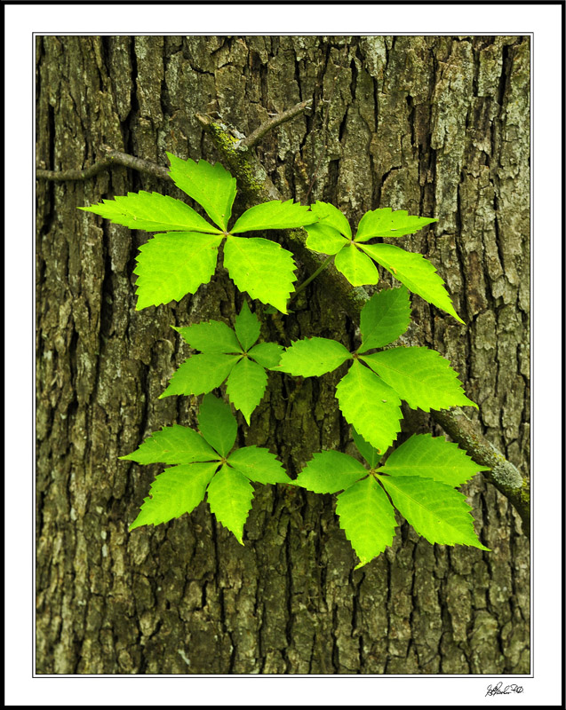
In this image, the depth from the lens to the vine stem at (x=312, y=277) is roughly 16 inches.
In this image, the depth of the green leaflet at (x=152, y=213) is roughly 14 inches.
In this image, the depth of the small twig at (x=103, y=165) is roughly 17 inches.
